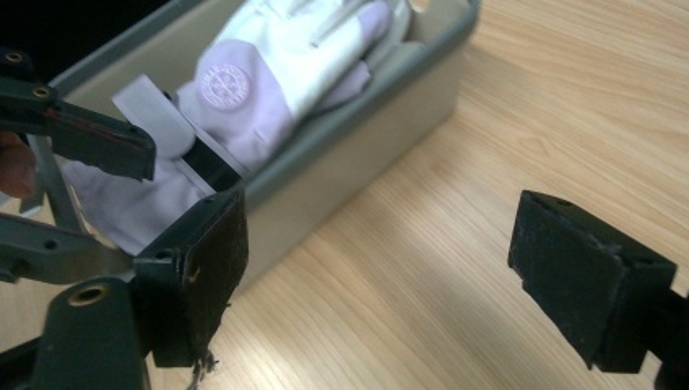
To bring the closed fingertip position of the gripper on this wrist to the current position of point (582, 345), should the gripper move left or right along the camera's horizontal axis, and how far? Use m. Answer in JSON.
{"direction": "right", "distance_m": 0.041}

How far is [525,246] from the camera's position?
9.2 cm

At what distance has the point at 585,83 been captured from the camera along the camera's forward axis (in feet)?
0.845

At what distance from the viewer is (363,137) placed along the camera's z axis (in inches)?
7.95

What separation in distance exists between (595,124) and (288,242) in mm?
224

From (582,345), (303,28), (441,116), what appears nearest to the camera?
(582,345)

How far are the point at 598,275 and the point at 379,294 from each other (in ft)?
0.522

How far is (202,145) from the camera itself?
20.5 cm

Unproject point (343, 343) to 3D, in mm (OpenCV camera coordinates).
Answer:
(0, 89, 210)

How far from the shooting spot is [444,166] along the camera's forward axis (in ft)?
0.822

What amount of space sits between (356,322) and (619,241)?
6.57 inches

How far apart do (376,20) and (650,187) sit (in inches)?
7.79

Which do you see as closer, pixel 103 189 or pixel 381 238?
pixel 103 189

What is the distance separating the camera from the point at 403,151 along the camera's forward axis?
256 millimetres

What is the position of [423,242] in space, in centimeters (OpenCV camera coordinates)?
(5.1, 3.1, 22.8)

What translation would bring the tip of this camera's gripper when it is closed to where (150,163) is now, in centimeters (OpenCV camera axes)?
(-9.2, -2.0, 3.8)

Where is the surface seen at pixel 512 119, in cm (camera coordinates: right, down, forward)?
(12.3, -5.5, 25.7)

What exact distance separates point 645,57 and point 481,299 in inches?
8.70

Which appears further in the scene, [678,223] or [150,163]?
[678,223]

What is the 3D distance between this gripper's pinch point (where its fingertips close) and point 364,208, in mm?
136

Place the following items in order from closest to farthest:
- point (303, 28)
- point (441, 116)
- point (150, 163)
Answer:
point (150, 163) < point (303, 28) < point (441, 116)

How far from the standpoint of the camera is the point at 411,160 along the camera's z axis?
0.259m

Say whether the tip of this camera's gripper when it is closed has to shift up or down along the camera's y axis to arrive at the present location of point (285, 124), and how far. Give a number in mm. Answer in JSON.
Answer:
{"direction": "up", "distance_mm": 48}

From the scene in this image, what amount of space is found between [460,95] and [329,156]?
143 mm

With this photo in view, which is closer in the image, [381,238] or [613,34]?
[381,238]

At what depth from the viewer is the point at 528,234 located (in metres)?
0.091

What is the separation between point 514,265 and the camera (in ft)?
0.320
